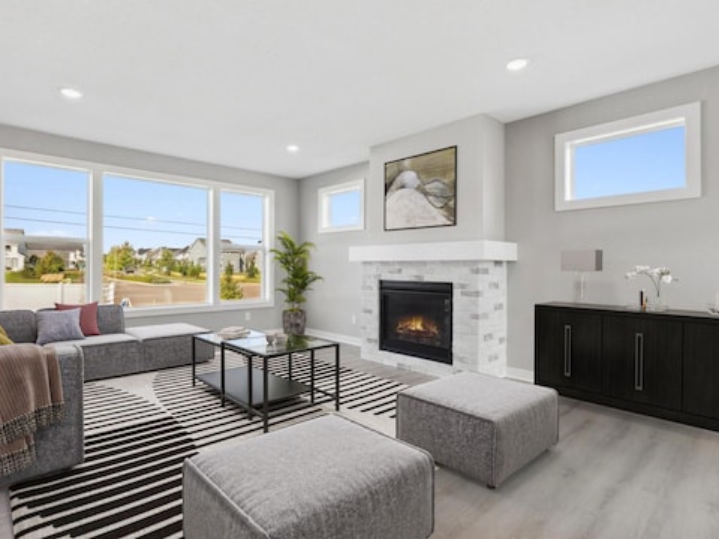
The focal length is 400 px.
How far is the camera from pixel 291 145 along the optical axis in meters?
5.05

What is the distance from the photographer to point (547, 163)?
4.10 m

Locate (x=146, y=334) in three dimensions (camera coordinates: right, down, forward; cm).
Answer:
(-238, 72, 430)

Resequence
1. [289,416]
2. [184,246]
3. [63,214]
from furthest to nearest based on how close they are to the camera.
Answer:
[184,246] → [63,214] → [289,416]

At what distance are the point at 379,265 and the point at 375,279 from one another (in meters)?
0.18

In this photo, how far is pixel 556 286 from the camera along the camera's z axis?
406 centimetres

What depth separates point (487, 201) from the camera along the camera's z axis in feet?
13.6

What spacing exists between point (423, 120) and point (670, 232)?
2.41 metres

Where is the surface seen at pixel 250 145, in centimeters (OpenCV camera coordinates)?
(-140, -158, 503)

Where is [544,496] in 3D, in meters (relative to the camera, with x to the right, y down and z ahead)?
(0.93, 1.16, 2.09)

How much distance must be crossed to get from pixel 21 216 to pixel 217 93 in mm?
2923

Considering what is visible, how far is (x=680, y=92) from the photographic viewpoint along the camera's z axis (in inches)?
134

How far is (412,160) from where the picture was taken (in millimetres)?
4633

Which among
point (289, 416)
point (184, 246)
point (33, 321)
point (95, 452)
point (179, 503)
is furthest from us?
point (184, 246)

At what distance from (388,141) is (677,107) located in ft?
8.85

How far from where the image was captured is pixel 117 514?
1800 millimetres

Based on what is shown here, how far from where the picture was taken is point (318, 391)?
3.32 m

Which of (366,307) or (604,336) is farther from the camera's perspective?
(366,307)

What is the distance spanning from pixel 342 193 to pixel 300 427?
491cm

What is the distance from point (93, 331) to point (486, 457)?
13.6ft

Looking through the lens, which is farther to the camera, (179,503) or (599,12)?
(599,12)

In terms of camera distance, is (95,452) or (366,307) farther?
(366,307)

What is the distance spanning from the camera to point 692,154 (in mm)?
3330
